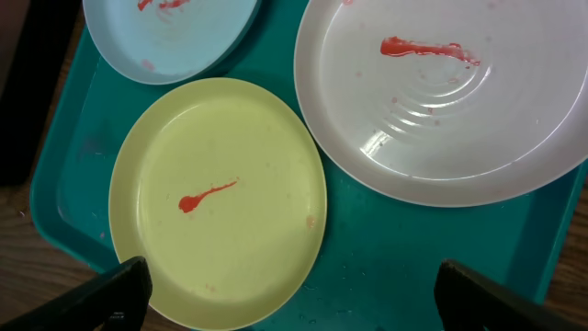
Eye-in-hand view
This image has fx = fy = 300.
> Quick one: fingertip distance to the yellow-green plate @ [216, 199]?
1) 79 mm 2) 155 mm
2)
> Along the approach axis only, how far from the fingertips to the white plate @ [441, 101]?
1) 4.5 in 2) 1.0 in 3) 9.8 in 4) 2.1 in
1)
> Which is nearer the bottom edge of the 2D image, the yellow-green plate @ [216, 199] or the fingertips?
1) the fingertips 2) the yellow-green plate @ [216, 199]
1)
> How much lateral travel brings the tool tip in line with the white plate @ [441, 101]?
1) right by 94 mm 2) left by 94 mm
1)
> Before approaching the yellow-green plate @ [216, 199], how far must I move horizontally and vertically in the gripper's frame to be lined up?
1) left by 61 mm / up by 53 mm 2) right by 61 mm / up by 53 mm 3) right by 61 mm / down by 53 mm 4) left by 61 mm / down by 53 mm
4)
